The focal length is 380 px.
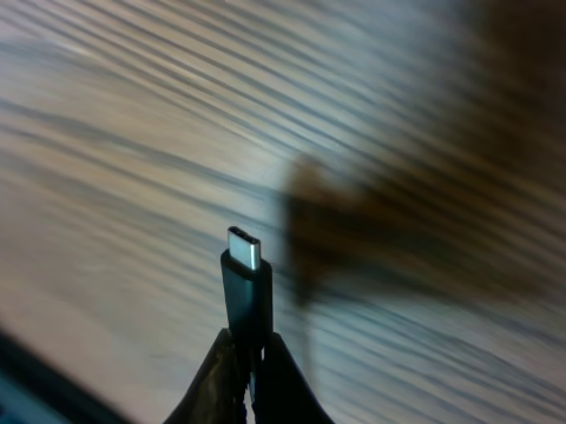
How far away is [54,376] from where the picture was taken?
0.773 feet

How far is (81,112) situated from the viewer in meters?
0.11

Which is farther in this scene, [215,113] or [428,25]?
[215,113]

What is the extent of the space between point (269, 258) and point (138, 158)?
4.7cm

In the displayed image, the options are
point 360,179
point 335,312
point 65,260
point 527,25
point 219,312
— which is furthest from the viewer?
point 65,260

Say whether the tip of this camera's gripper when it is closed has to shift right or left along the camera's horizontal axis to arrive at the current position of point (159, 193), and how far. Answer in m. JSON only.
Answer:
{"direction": "left", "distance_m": 0.030}

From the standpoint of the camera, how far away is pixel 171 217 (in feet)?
0.38

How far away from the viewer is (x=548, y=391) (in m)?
0.09

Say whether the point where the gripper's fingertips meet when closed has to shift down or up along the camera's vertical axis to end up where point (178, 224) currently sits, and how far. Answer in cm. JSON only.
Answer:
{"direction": "up", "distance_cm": 3.1}

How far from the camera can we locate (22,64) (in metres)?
0.11

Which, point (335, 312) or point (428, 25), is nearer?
point (428, 25)

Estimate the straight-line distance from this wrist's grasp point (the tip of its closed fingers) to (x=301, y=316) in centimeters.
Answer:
2.1

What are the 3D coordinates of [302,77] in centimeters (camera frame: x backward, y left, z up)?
(-7.6, -0.4, 2.7)

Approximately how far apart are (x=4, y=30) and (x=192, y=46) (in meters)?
0.07

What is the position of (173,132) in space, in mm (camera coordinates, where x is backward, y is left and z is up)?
(-97, 28, 20)

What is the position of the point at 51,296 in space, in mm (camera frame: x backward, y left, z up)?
(-184, 116, -42)

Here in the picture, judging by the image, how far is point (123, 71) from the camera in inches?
3.68

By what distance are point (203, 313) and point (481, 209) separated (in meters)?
0.10

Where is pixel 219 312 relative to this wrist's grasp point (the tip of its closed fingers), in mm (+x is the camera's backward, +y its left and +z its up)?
(-33, 15, 0)

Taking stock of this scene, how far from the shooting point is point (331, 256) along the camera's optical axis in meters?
0.10

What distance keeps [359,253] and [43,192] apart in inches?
4.68

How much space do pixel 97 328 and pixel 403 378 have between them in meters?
0.14

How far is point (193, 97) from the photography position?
0.09 m

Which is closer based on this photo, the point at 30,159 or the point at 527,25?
the point at 527,25

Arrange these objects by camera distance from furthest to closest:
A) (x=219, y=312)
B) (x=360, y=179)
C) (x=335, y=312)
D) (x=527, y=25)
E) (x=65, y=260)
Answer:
(x=65, y=260), (x=219, y=312), (x=335, y=312), (x=360, y=179), (x=527, y=25)

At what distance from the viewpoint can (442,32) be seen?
0.206 feet

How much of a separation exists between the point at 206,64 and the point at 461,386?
101mm
